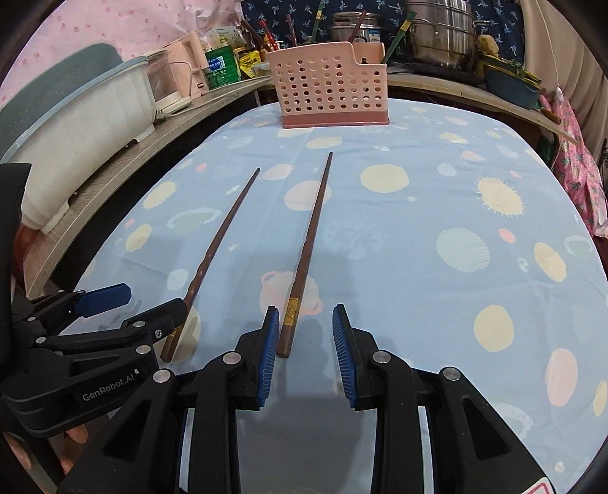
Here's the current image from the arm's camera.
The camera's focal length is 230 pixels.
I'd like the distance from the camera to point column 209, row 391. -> The image puts point column 209, row 391 at a depth of 60 mm.
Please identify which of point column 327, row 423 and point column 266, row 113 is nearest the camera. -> Point column 327, row 423 and point column 266, row 113 differ in depth, and the closer of them is point column 327, row 423.
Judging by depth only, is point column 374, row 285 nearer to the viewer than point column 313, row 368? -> no
